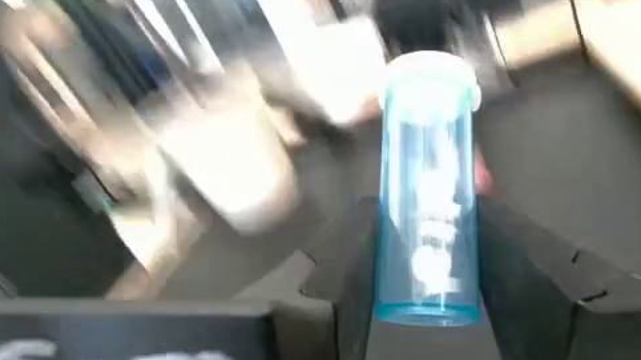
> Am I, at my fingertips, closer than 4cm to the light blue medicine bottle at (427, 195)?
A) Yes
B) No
A)
